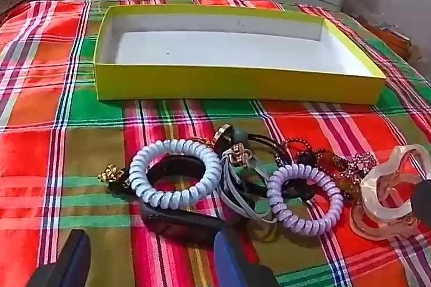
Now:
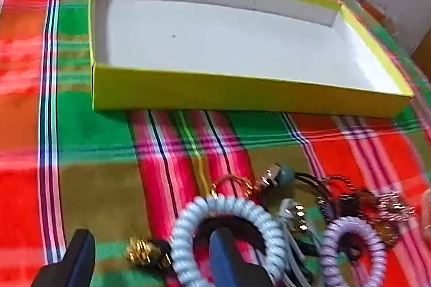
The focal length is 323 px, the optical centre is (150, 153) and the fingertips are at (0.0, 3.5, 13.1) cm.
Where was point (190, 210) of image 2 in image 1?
[149, 146]
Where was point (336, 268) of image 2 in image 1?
[279, 197]
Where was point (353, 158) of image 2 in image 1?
[320, 131]
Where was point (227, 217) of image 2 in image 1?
[179, 155]
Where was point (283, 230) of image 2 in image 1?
[223, 162]
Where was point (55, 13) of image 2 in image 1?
[80, 43]
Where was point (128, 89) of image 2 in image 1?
[122, 81]
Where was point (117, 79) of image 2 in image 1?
[113, 72]
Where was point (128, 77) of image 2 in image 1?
[119, 72]
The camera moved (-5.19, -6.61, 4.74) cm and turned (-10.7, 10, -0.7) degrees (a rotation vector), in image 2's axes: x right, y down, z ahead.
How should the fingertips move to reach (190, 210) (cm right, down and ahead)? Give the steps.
Match in image 1: (149, 146)
Lens distortion: small
Without the rotation = (149, 146) rotated by (10.7, -10, 0.7) degrees = (92, 84)
Shift in y = 84 - 210 = -126 px
Pixels from centre = 84 - 153 = -69 px
Depth = (focal length * move down - pixels from centre * move ahead) / shift = (323 * (-6.61) - (-69) * 4.74) / (-126) = (-2135.03 - (-327.06)) / (-126) = -1807.97 / (-126) = 14.3 cm
Right of the camera = (x - centre x) * depth / focal length = (190 - 150) * 14.3 / 323 = 1.8 cm
Down from the camera = (y - centre y) * depth / focal length = (210 - 153) * 14.3 / 323 = 2.5 cm
Offset = (right, down, depth) - fingertips = (1.8, 2.5, 14.3) - (0.0, 3.5, 13.1) = (1.8, -1.0, 1.2) cm
Would the fingertips close on that exact spot? no
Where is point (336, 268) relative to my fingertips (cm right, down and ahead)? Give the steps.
Match in image 1: (279, 197)
Lens distortion: too large to triangulate
Depth ~ 13.8 cm
Right of the camera ~ 9.5 cm
Down from the camera ~ 5.9 cm
Offset = (right, down, depth) - fingertips = (9.5, 5.9, 13.8) - (0.0, 3.5, 13.1) = (9.5, 2.4, 0.7) cm
Would the fingertips close on that exact spot? no
